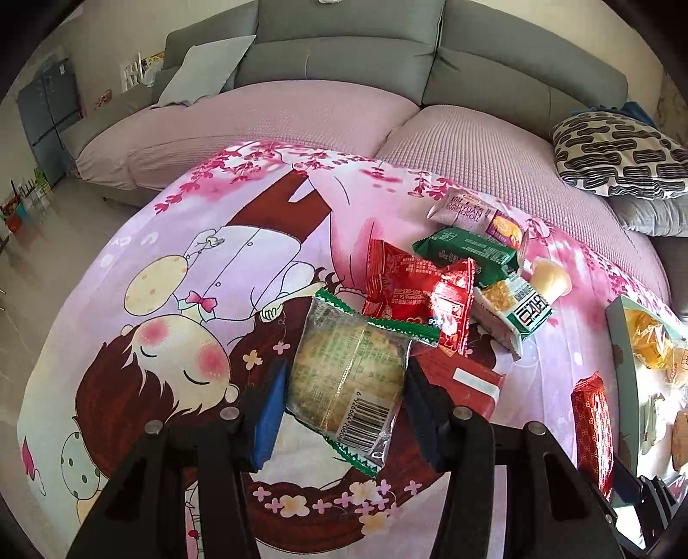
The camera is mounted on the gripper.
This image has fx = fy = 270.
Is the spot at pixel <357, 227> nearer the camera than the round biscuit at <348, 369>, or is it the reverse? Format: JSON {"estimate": "round biscuit at <348, 369>"}
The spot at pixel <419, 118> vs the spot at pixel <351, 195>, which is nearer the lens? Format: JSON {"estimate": "spot at pixel <351, 195>"}
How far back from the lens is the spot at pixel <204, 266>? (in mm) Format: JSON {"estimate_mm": 191}
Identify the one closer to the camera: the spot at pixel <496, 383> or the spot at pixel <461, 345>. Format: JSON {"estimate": "spot at pixel <496, 383>"}
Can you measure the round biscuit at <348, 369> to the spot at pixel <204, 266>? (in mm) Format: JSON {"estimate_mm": 153}
